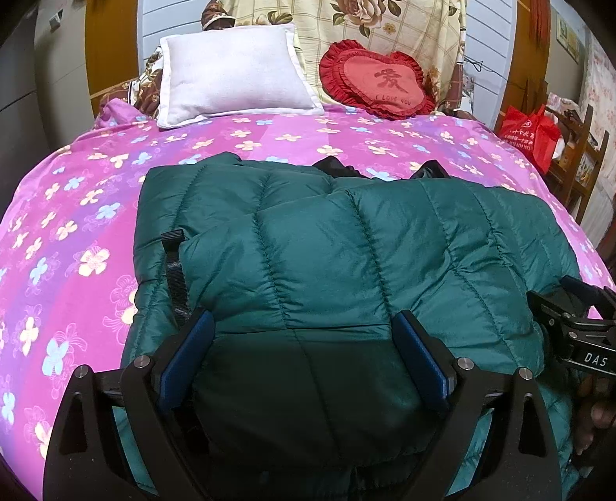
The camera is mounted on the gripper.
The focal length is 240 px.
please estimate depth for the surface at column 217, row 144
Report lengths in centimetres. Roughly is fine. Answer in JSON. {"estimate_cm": 34}
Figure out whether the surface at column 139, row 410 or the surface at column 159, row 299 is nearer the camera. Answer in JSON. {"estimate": "surface at column 139, row 410"}
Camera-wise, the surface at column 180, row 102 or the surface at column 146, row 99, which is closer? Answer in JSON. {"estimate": "surface at column 180, row 102"}
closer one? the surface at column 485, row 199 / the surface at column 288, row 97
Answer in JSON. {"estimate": "surface at column 485, row 199"}
